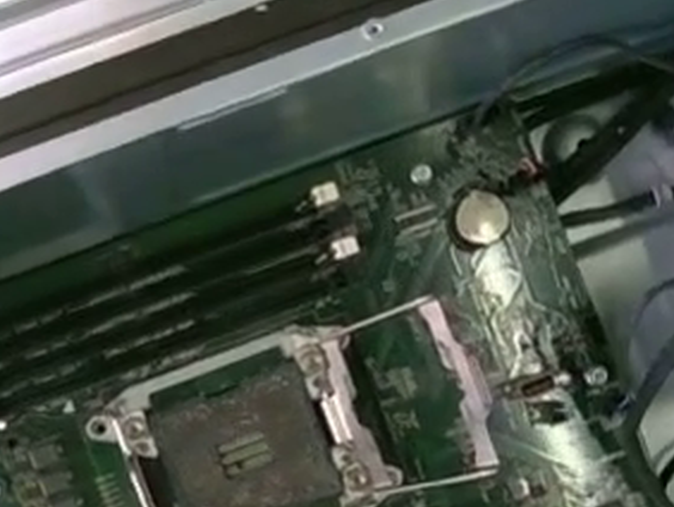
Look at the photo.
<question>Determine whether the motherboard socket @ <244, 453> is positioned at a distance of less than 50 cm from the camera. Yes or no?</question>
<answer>Yes.</answer>
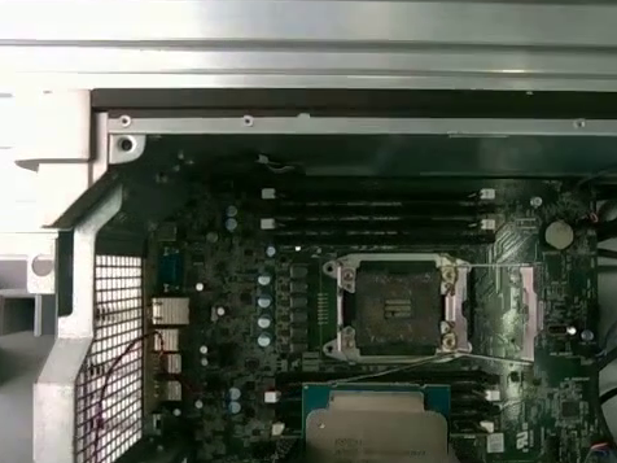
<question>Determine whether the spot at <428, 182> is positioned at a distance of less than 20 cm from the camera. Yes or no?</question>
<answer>No.</answer>
